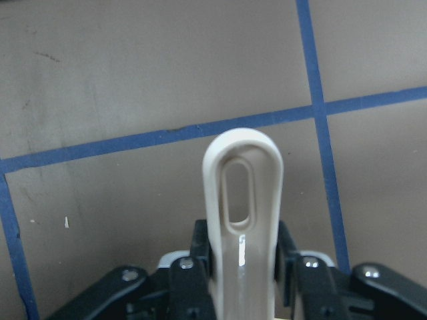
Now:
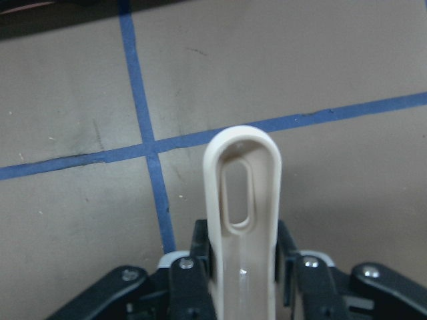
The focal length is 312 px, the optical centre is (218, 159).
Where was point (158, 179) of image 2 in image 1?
[6, 202]
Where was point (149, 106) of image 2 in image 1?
out of view
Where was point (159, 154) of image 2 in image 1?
[6, 174]
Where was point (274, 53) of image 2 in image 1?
[136, 61]
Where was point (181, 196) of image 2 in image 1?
[32, 220]
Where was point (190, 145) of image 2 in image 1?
[42, 163]
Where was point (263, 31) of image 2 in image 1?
[124, 36]
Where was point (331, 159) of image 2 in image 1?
[197, 178]
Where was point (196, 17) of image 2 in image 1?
[46, 17]
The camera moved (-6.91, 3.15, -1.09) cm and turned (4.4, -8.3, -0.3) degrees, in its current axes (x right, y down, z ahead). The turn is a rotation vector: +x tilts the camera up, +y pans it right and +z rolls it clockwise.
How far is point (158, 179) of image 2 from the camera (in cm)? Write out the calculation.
Same point in image 1: (6, 202)
Lens distortion: small
With the camera's turn undone = (6, 202) rotated by (-4.4, 8.3, 0.3) degrees = (64, 221)
Shift in x = 64 - 158 = -94 px
Pixels from centre = 64 - 218 = -154 px
Depth = (focal length * move right - pixels from centre * move ahead) / shift = (312 * (-6.91) - (-154) * (-1.09)) / (-94) = (-2155.92 - 167.86) / (-94) = -2323.78 / (-94) = 24.7 cm
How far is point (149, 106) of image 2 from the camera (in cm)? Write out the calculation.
Same point in image 1: out of view, so can't triangulate
Depth ~ 24.8 cm
